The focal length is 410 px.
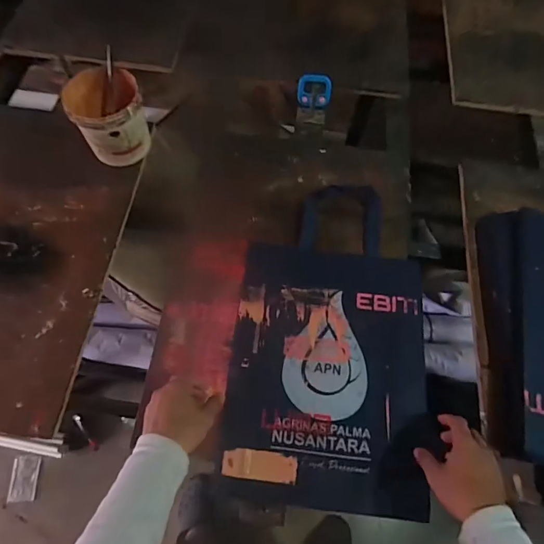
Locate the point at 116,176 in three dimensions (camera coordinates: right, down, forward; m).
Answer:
(-0.291, -0.179, 0.763)

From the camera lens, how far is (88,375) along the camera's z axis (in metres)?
1.432

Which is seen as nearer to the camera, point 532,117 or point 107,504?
point 107,504

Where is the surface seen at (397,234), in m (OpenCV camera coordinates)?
(0.222, -0.066, 0.720)

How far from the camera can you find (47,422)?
57.6 centimetres

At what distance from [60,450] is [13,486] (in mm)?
172

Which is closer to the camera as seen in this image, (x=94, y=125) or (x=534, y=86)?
(x=94, y=125)

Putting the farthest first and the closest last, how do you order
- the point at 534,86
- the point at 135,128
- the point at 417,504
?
1. the point at 534,86
2. the point at 135,128
3. the point at 417,504

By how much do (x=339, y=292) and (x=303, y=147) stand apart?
326 mm

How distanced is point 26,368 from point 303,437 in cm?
42.0

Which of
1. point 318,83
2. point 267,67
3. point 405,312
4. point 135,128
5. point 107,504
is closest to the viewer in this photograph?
point 107,504

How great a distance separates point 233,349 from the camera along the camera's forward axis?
2.062 ft

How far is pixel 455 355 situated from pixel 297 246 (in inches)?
35.25

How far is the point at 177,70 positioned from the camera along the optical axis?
5.510ft

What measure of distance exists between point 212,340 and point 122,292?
2.314 ft

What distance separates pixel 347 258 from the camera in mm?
725

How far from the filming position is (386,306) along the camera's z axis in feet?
2.220

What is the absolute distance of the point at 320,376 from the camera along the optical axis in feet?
2.039

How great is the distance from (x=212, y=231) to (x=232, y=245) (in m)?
0.043

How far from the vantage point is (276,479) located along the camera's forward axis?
55.5 cm

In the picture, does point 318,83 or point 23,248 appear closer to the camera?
point 23,248

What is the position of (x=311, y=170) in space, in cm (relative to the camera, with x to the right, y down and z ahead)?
(7.8, -20.1, 80.7)

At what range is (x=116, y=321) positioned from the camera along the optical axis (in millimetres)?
1319
